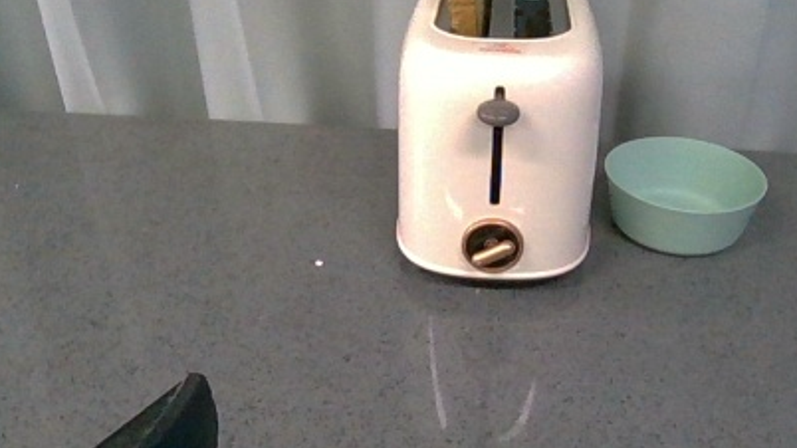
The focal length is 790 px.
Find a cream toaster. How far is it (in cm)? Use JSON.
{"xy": [496, 110], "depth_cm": 44.5}
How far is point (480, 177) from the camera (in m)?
0.490
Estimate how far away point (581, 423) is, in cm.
43.9
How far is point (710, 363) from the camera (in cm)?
48.4
